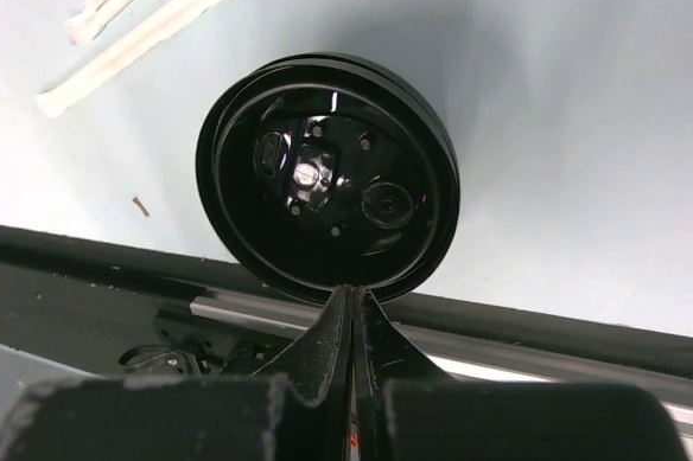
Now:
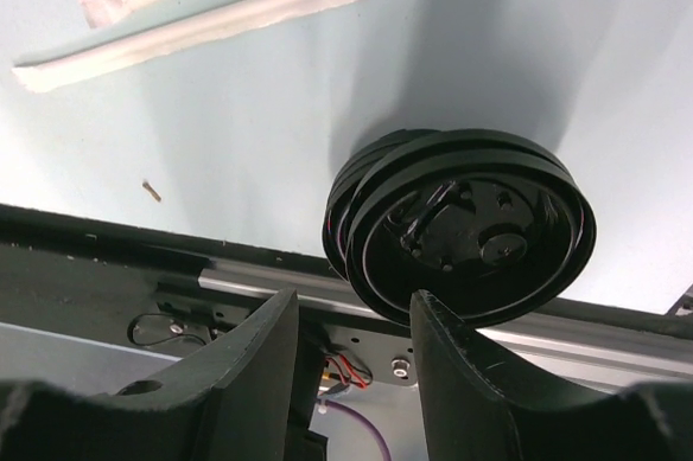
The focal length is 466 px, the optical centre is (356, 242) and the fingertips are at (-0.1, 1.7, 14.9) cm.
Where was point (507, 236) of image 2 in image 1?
[383, 185]
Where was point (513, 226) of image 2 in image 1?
[388, 175]
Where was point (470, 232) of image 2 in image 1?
[346, 186]
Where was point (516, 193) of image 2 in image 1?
[378, 130]
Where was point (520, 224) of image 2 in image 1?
[394, 172]
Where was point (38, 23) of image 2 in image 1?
[47, 53]
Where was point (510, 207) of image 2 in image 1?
[373, 146]
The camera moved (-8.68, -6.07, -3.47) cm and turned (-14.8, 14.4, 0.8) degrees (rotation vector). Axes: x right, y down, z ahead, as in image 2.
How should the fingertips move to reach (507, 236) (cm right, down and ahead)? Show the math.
Same point in image 1: (383, 185)
Lens distortion: small
Without the rotation = (383, 185) rotated by (14.8, -14.4, -0.8) degrees = (260, 53)
Disparity in x = 260 - 507 = -247 px
Pixels from centre = 260 - 356 = -96 px
Depth = (focal length · move right - pixels from centre · move ahead) / disparity = (466 · (-8.68) - (-96) · (-3.47)) / (-247) = (-4044.88 - 333.12) / (-247) = -4378 / (-247) = 17.7 cm
Right of the camera = (x - centre x) · depth / focal length = (507 - 356) · 17.7 / 466 = 5.7 cm
Down from the camera = (y - centre y) · depth / focal length = (236 - 242) · 17.7 / 466 = -0.2 cm
Offset = (right, down, depth) - fingertips = (5.7, -0.2, 17.7) - (-0.1, 1.7, 14.9) = (5.8, -1.9, 2.8) cm
Between the fingers? no
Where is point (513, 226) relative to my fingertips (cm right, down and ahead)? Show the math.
Same point in image 1: (388, 175)
Lens distortion: small
Without the rotation = (388, 175) rotated by (14.8, -14.4, -0.8) degrees = (265, 42)
Disparity in x = 265 - 513 = -248 px
Pixels from centre = 265 - 356 = -91 px
Depth = (focal length · move right - pixels from centre · move ahead) / disparity = (466 · (-8.68) - (-91) · (-3.47)) / (-248) = (-4044.88 - 315.77) / (-248) = -4360.65 / (-248) = 17.6 cm
Right of the camera = (x - centre x) · depth / focal length = (513 - 356) · 17.6 / 466 = 5.9 cm
Down from the camera = (y - centre y) · depth / focal length = (226 - 242) · 17.6 / 466 = -0.6 cm
Offset = (right, down, depth) - fingertips = (5.9, -0.6, 17.6) - (-0.1, 1.7, 14.9) = (6.0, -2.3, 2.7) cm
Between the fingers? no
